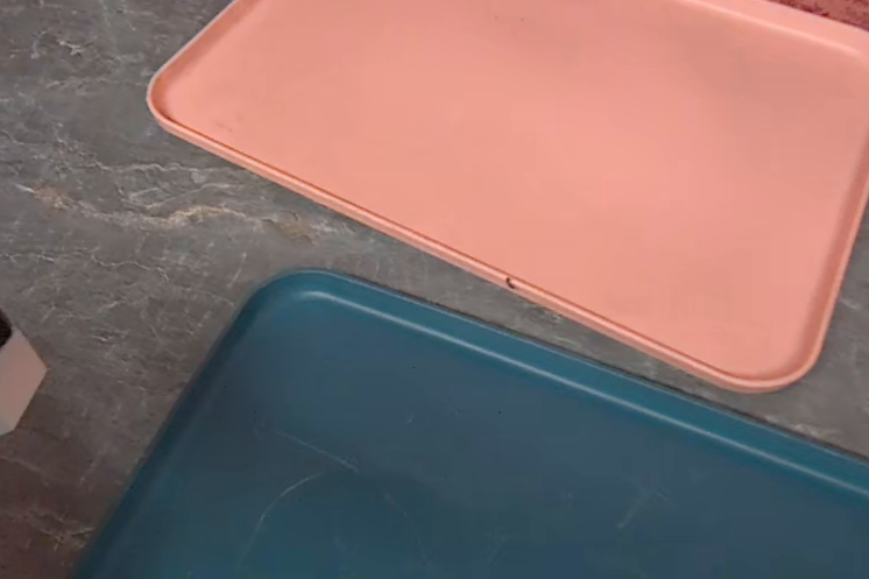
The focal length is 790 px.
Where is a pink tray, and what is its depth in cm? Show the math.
Position in the image: (597, 125)
Endpoints: (208, 26), (856, 227)
Apparent span = sqrt((856 - 208)**2 + (227 - 26)**2) = 678 px
Real span ~ 38.5 cm
Distance = focal length * real span / apparent span = 790 * 38.5 / 678 = 44.9 cm
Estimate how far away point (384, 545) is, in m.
0.315
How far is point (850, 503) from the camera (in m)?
0.319
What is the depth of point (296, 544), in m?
0.317
